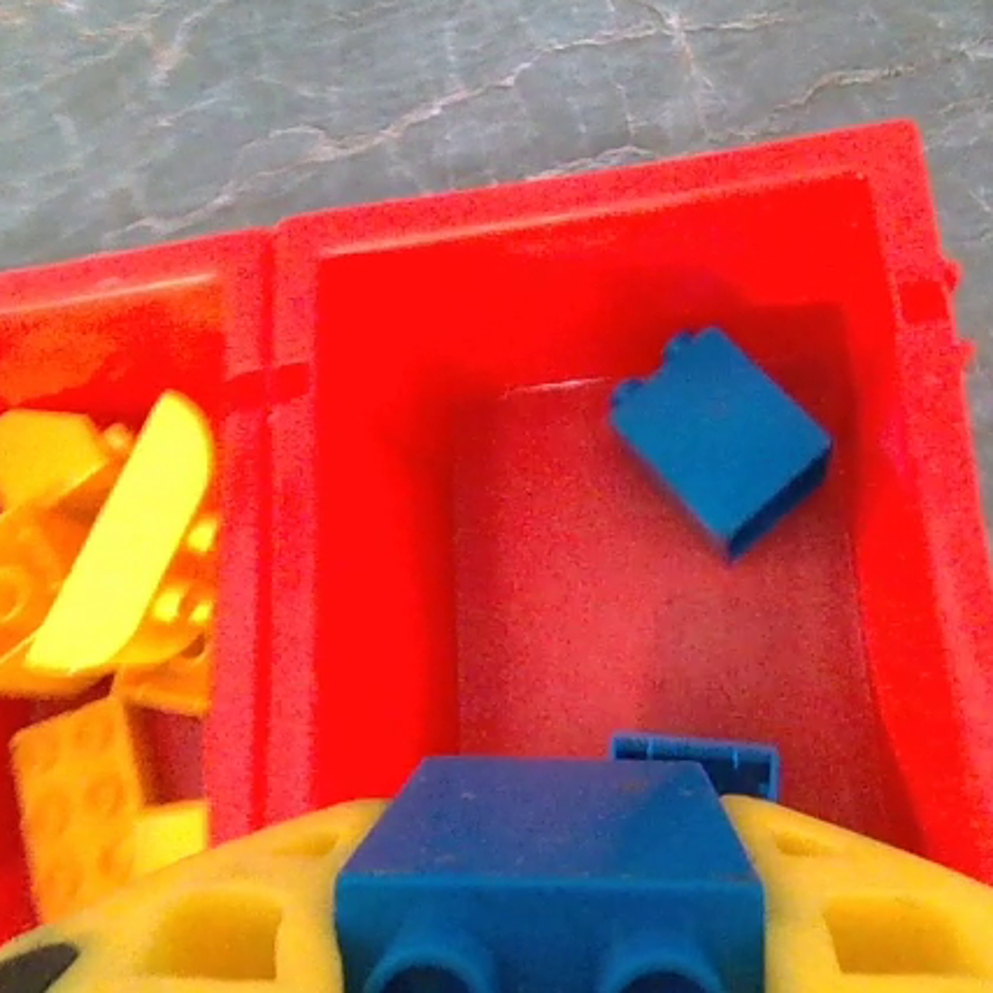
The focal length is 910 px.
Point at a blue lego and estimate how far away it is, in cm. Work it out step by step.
Pixel: (543, 915)
Edges: (336, 913), (763, 913)
Apparent span = 763 − 336 = 427 px
Real span ≈ 3.2 cm
Distance from the camera = focal length × real span / apparent span = 910 × 3.2 / 427 = 6.8 cm
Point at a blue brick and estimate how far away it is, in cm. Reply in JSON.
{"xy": [740, 768], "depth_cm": 17.0}
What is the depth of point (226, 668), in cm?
15.7
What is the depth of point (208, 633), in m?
0.213
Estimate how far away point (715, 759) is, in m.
0.170
